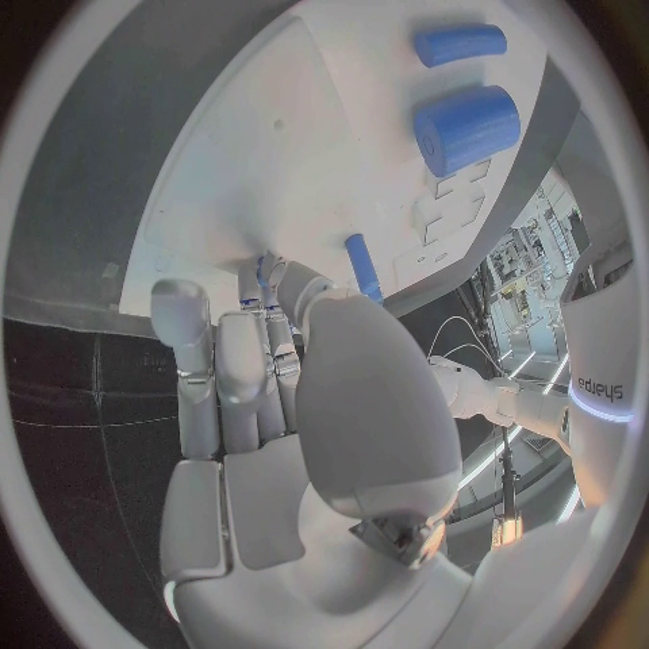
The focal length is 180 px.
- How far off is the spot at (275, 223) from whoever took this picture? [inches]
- about 4.6 inches
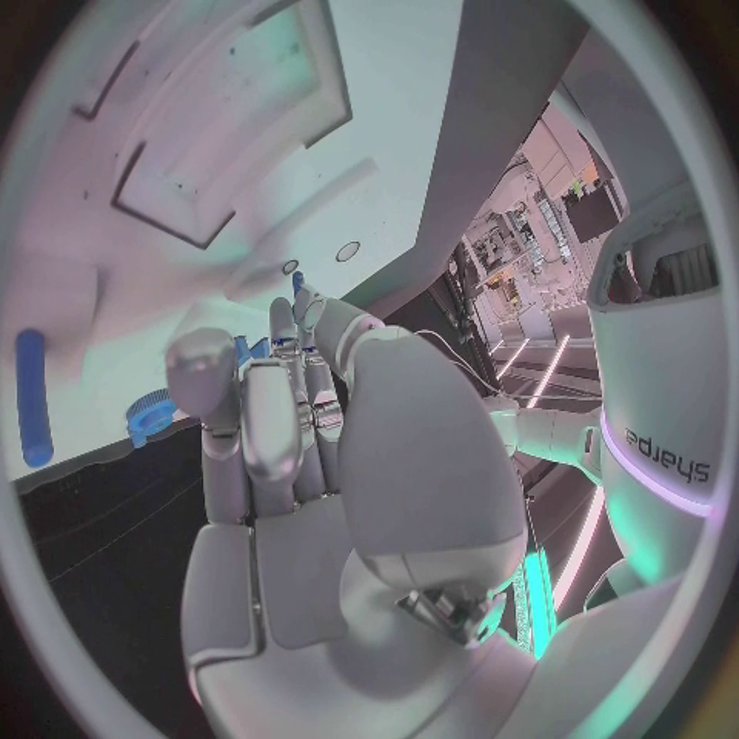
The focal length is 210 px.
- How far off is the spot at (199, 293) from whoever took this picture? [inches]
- about 3.8 inches
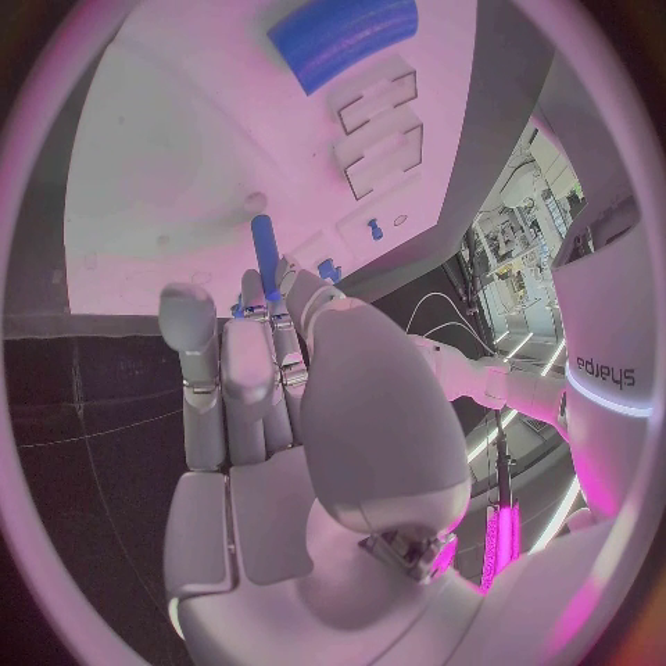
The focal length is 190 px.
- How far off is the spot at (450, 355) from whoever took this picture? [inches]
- about 14.5 inches
